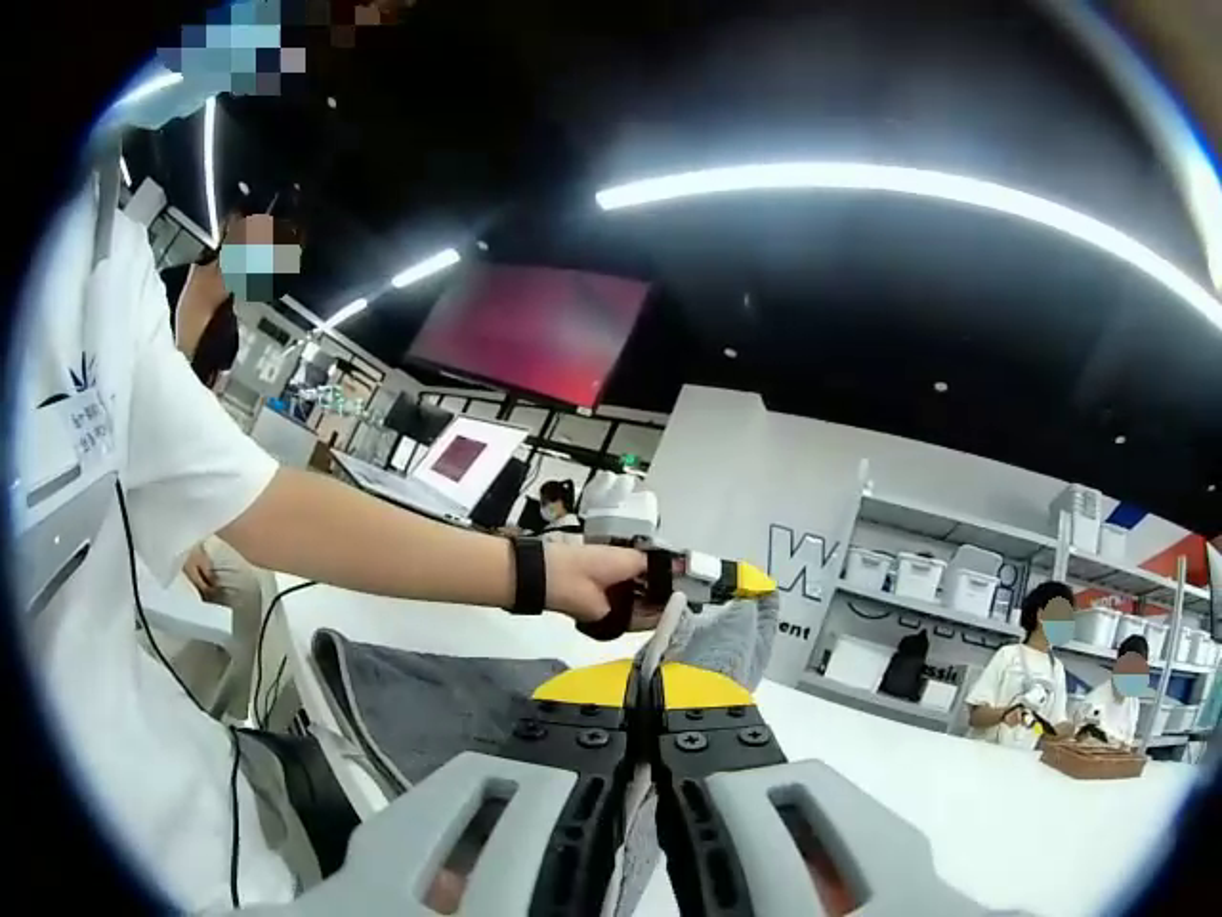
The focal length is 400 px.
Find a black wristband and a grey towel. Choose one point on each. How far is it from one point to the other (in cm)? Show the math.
Black wristband: at (524, 574), depth ≈ 30.5 cm
Grey towel: at (459, 698), depth ≈ 29.1 cm
Gap across the image ≈ 13.4 cm
Depth gap = 30.5 - 29.1 = 1.4 cm
Total distance = √(gap across the image² + depth gap²) = √(13.4² + 1.4²) = 13.5 cm
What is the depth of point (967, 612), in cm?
153.4
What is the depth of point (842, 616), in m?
2.376
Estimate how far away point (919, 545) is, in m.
2.217
